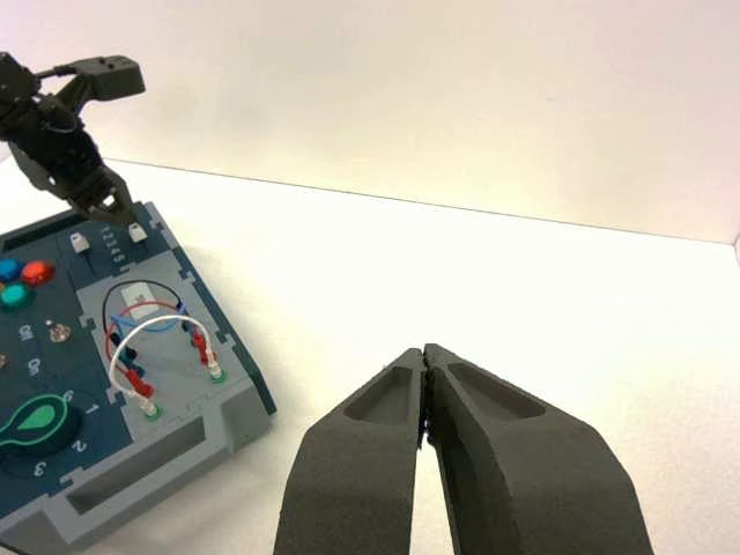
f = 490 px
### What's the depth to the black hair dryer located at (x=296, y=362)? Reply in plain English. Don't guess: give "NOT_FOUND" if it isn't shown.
NOT_FOUND

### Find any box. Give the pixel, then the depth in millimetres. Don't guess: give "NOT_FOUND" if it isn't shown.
(x=94, y=394), 418 mm

